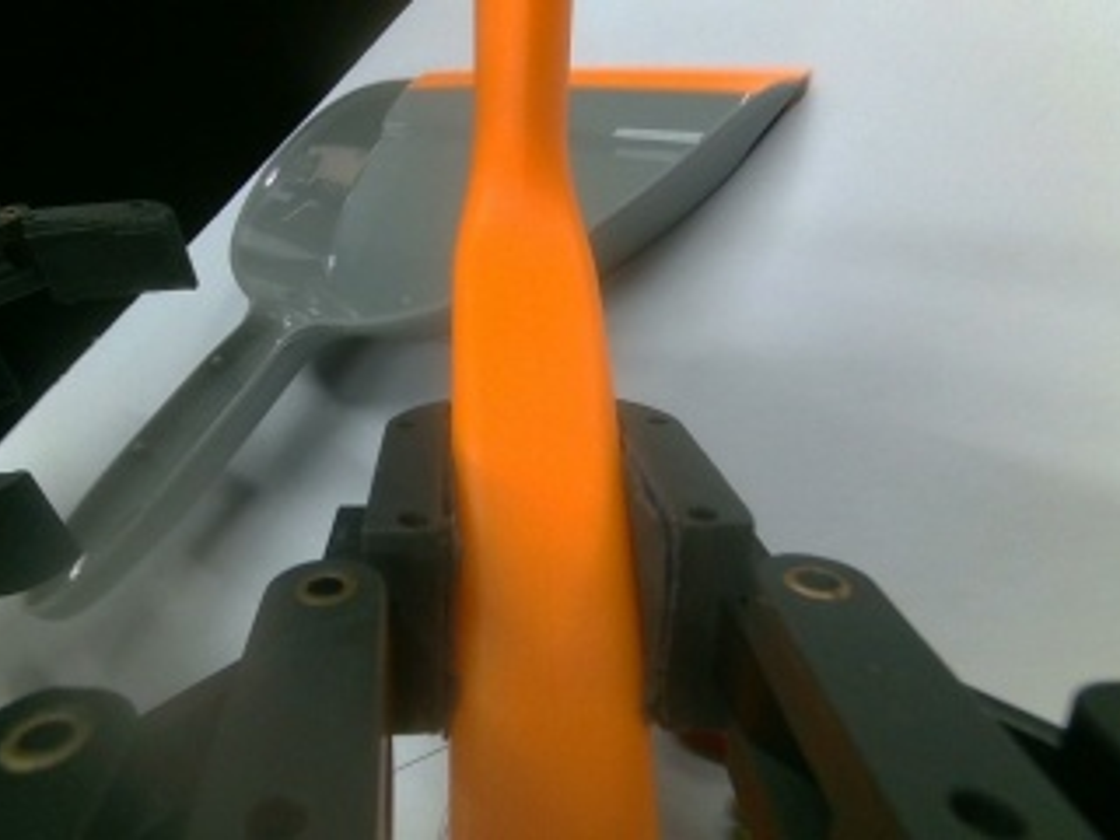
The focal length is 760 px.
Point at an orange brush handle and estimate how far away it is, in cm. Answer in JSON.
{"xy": [551, 757], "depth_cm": 7.2}
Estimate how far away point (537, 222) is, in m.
0.09
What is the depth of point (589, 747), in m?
0.07
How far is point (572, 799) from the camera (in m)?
0.07
